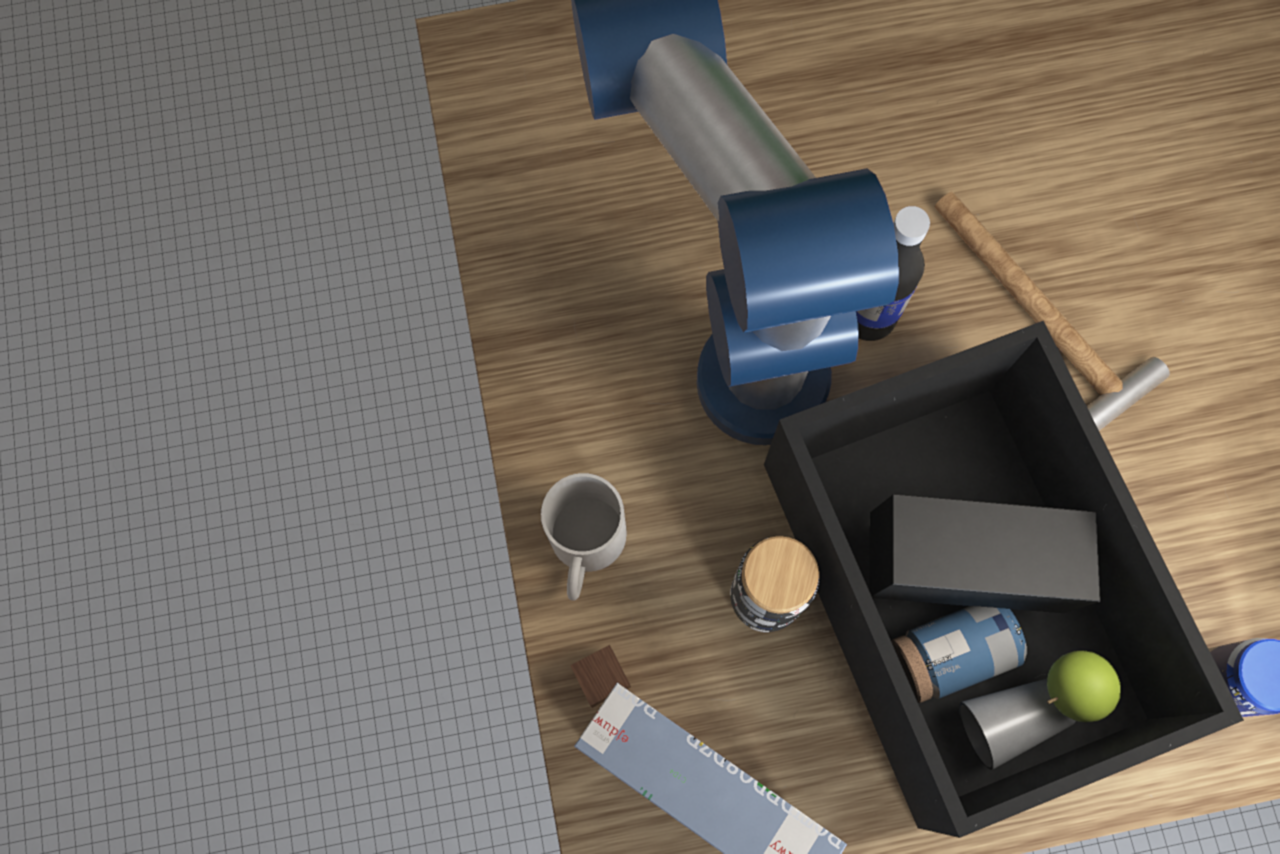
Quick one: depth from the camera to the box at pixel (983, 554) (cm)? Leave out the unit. 110.6
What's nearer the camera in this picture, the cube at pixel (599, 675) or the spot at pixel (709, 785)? spot at pixel (709, 785)
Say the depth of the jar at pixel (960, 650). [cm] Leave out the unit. 115.4
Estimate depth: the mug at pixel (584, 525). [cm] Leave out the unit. 125.7
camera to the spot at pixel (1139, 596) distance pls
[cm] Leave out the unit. 111.9
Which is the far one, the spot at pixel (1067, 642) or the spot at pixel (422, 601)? spot at pixel (422, 601)
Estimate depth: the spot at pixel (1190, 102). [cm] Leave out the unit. 137.9
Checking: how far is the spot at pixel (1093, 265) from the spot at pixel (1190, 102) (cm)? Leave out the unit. 23.0
